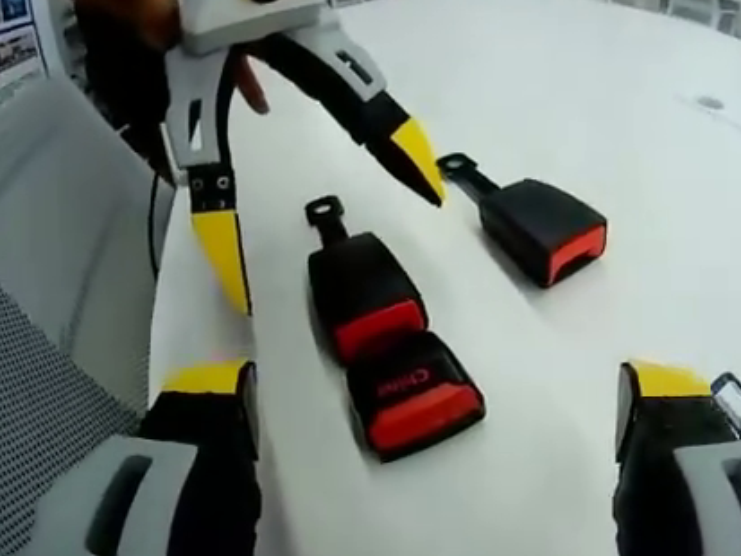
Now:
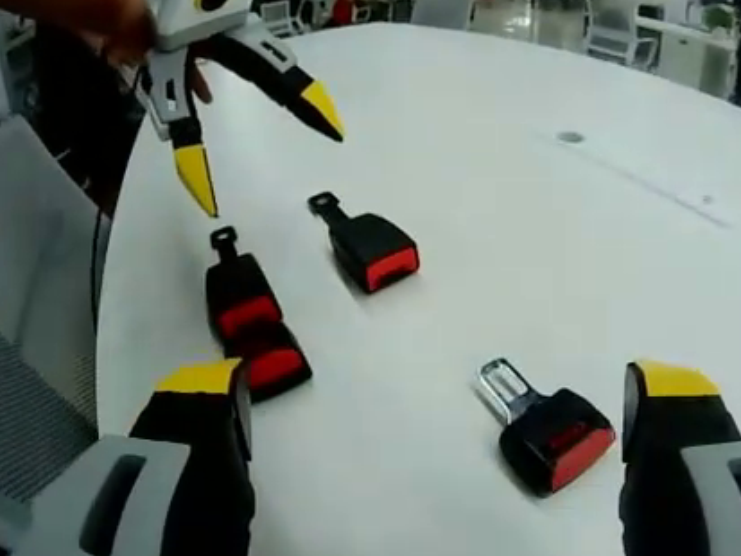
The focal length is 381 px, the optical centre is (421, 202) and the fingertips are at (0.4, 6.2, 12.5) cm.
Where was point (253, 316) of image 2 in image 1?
[389, 326]
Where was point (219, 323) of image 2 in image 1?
[335, 337]
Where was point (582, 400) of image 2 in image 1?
out of view
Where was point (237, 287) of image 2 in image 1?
[358, 285]
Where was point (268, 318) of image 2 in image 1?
[410, 328]
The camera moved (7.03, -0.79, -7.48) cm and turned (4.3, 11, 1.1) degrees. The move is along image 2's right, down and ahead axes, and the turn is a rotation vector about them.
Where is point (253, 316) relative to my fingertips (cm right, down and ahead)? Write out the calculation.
Match in image 1: (389, 326)
Lens distortion: too large to triangulate
Depth ≈ 23.3 cm
Right of the camera ≈ -11.4 cm
Down from the camera ≈ 7.8 cm
Offset = (right, down, depth) − fingertips = (-11.4, 7.8, 23.3) − (0.4, 6.2, 12.5) = (-11.8, 1.6, 10.8) cm
Between the fingers? no
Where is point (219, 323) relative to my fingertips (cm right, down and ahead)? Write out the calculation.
Match in image 1: (335, 337)
Lens distortion: too large to triangulate
Depth ≈ 22.2 cm
Right of the camera ≈ -13.6 cm
Down from the camera ≈ 8.2 cm
Offset = (right, down, depth) − fingertips = (-13.6, 8.2, 22.2) − (0.4, 6.2, 12.5) = (-14.0, 2.0, 9.7) cm
Between the fingers? no
